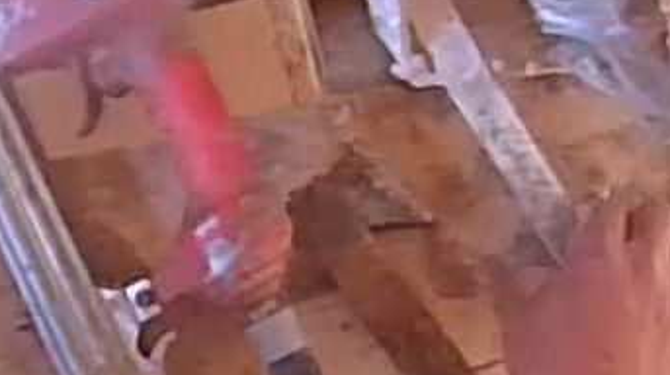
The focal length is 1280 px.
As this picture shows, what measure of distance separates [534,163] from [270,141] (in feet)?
0.465

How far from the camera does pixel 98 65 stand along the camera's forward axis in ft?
2.090

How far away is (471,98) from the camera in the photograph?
676 millimetres

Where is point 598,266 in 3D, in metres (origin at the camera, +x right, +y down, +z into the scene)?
(0.127, 0.038, 0.611)

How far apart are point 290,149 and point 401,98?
6.6cm

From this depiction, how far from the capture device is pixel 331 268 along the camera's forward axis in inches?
26.20

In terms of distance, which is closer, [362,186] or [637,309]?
[637,309]

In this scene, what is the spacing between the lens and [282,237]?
0.623m

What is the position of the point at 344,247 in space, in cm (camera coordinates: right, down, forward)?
(0.5, 3.1, 66.7)

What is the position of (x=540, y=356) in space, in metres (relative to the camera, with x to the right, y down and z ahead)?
(0.099, 0.082, 0.616)

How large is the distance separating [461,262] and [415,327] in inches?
1.83

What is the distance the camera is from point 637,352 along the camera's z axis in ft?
1.922

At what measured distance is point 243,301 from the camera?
614 mm

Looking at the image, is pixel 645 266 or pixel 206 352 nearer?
pixel 645 266

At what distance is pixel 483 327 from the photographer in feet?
2.262

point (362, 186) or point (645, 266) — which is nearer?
point (645, 266)

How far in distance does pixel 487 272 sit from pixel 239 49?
0.378 metres

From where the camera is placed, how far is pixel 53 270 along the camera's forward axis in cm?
65.0

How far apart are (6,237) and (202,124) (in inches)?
4.95

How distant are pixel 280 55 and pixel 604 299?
0.463 meters

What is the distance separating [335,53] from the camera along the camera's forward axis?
74.2 centimetres
